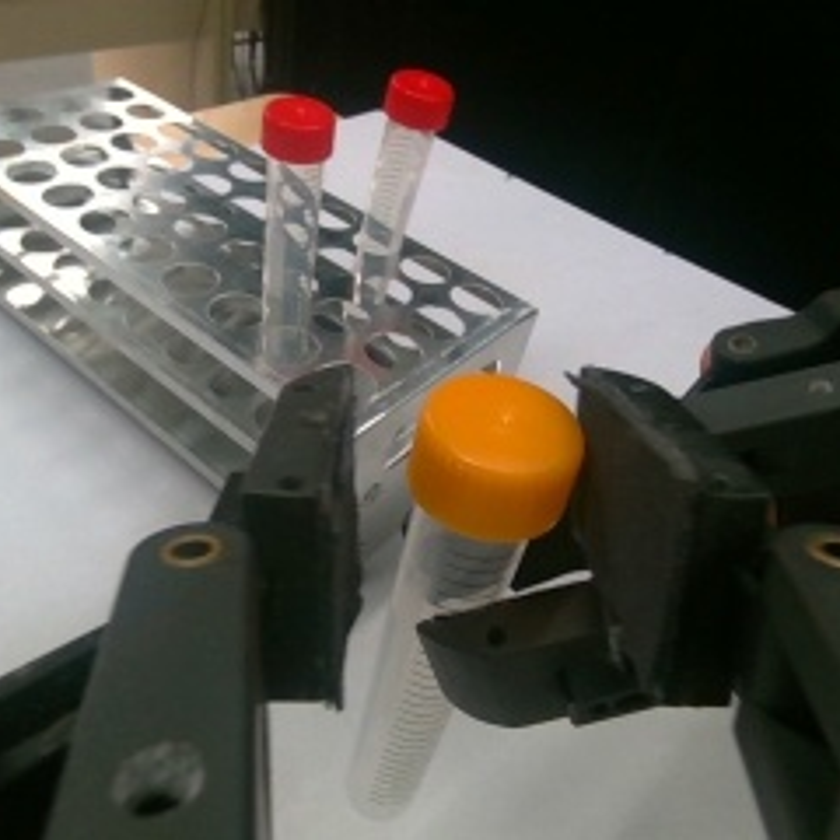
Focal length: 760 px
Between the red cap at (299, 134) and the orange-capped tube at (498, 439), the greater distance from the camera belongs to the red cap.
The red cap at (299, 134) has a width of 1.9 cm.
